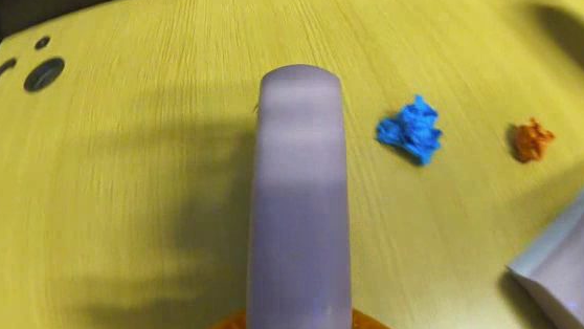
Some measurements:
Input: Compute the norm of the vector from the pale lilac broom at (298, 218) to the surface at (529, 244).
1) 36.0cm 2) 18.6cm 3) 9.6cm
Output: 2
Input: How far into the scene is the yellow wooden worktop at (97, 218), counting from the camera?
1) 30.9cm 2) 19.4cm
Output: 2
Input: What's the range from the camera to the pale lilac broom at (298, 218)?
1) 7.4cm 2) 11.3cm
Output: 2
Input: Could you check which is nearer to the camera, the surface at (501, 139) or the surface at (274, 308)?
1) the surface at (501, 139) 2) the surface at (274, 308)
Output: 2
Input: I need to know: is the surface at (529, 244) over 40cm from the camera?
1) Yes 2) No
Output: 2
